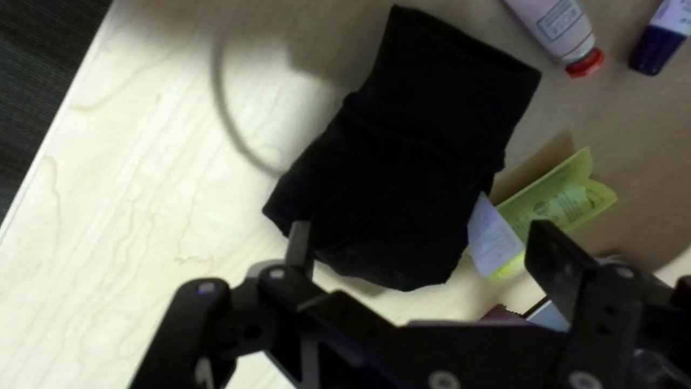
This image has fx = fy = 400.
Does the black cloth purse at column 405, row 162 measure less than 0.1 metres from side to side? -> yes
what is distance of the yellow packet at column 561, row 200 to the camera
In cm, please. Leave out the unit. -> 23.6
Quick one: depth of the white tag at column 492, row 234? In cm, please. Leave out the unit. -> 18.3
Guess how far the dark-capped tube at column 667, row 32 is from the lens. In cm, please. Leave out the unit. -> 18.5
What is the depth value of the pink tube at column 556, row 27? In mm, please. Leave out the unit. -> 176
